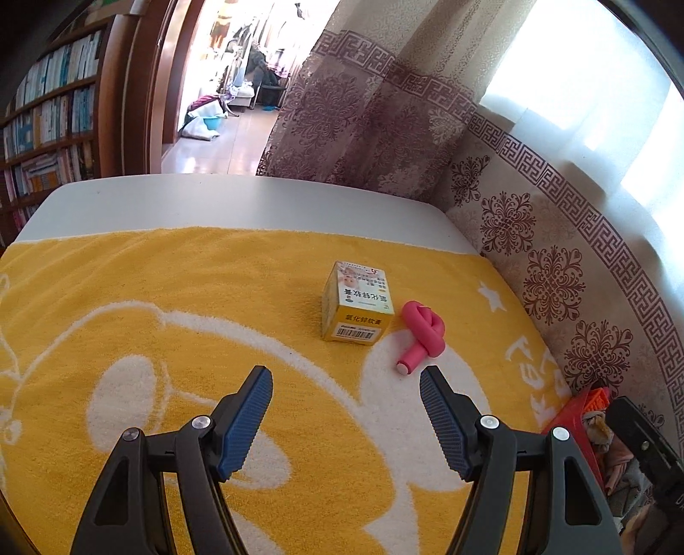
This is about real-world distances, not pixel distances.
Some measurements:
| distance from point x=331, y=122 to point x=370, y=507 | 18.8 inches |
| depth at point x=258, y=494 | 4.7 inches |
| camera-to-point x=331, y=122 distance | 13.8 inches |
| farther item, point x=412, y=493 vs point x=190, y=140 | point x=190, y=140 |
| point x=251, y=399 observed depth | 3.6 inches |
| farther from camera (point x=370, y=507 vs point x=272, y=365) | point x=272, y=365 |
| est. distance point x=272, y=365 to point x=251, y=399 | 3.7 inches |
